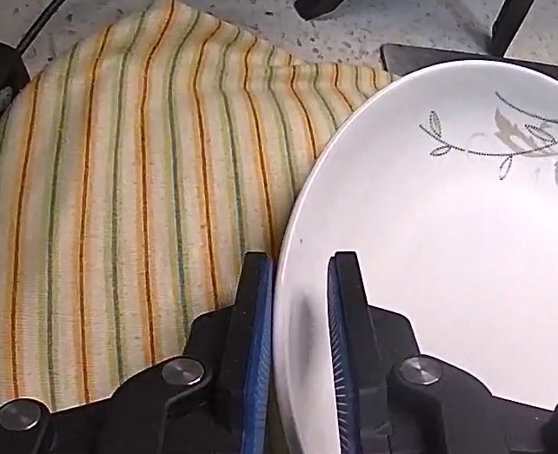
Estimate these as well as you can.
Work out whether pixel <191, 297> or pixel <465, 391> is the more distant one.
pixel <191, 297>
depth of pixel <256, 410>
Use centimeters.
8.0 centimetres
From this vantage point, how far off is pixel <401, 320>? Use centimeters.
9.9 centimetres
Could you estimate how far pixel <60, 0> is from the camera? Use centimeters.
15.8 centimetres
